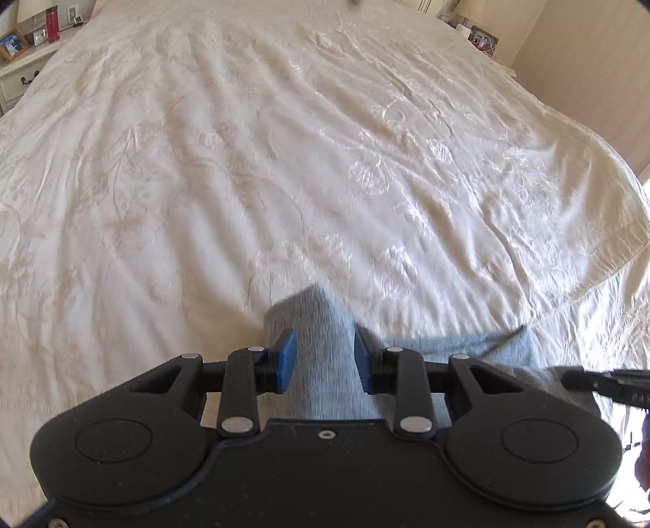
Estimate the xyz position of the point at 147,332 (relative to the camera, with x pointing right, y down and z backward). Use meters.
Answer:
(-0.139, 0.052, -0.195)

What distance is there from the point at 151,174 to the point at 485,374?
0.329 metres

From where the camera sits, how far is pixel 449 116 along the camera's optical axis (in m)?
0.479

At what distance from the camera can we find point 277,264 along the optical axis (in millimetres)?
255

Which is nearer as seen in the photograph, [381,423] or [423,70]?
[381,423]

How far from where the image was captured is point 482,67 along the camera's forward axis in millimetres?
759

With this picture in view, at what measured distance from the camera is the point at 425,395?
0.071 m

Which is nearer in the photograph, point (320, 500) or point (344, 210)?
point (320, 500)

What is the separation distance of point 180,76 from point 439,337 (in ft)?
1.695

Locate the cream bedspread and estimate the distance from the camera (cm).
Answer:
(284, 163), 31.6 cm

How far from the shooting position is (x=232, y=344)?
210 mm

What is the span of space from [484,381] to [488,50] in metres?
2.069

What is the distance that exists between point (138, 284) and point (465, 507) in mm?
254

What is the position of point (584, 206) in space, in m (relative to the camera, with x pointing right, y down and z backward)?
(0.542, -0.124, -0.461)

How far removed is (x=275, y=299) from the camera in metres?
0.239

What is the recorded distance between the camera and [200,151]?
0.298 meters

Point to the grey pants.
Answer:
(321, 349)

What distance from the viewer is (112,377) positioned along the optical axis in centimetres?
16.8

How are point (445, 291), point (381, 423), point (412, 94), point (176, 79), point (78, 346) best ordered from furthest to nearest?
point (412, 94), point (176, 79), point (445, 291), point (78, 346), point (381, 423)
